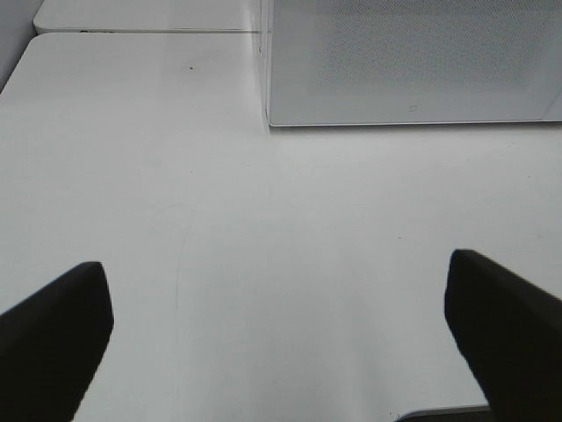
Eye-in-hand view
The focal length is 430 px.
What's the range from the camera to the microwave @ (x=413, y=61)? 19.3 inches
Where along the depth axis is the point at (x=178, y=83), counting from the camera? 24.1 inches
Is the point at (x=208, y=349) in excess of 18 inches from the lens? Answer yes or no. No
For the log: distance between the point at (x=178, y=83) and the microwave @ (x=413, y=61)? 12.5 inches
